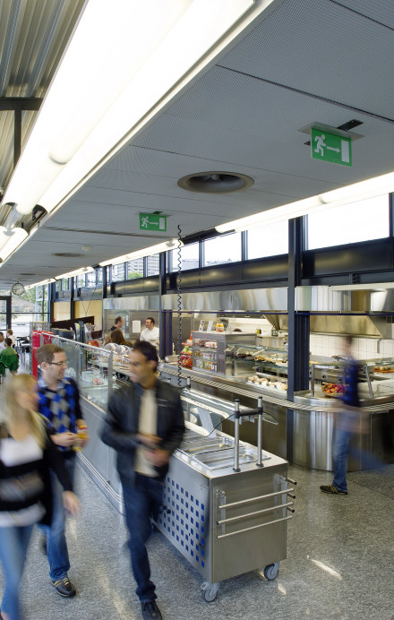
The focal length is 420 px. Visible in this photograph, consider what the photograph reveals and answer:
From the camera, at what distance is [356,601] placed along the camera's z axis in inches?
113

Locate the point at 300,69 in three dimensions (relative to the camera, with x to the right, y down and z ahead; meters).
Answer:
(0.45, -1.05, 1.85)

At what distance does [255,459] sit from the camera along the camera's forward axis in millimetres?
3186

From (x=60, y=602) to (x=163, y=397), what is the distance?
61.7 inches

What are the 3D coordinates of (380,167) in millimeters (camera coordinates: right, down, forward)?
(1367, -1059, 3160)

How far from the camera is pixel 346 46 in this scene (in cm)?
170

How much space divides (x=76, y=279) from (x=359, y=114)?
17.2 m

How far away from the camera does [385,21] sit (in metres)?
1.56

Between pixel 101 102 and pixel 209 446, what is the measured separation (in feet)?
8.41

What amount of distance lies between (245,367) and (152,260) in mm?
4885

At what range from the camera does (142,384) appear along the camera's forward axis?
108 inches

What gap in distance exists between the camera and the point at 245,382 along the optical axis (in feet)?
22.2

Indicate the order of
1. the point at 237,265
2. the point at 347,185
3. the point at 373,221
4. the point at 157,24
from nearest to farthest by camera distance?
the point at 157,24 < the point at 347,185 < the point at 373,221 < the point at 237,265

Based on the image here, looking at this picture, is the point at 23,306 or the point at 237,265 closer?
the point at 237,265

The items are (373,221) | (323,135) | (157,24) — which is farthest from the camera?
(373,221)

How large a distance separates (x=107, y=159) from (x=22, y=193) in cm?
101

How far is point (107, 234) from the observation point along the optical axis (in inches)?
237

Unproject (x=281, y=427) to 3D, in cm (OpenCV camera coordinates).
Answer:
(116, 161, 578)

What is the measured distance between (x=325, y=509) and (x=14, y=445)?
130 inches

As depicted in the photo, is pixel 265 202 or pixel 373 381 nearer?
pixel 265 202

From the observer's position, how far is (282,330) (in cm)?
848

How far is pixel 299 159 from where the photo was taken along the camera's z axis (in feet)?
9.77

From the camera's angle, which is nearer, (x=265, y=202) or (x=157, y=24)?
(x=157, y=24)
